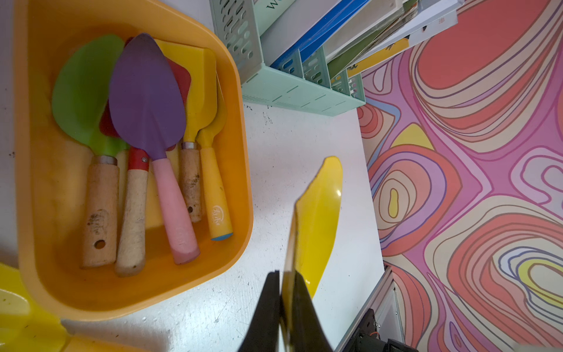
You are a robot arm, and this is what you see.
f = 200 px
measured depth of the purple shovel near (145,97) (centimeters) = 19
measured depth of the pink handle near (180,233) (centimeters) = 20
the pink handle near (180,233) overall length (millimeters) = 101
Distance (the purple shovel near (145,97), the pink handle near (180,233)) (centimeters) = 13
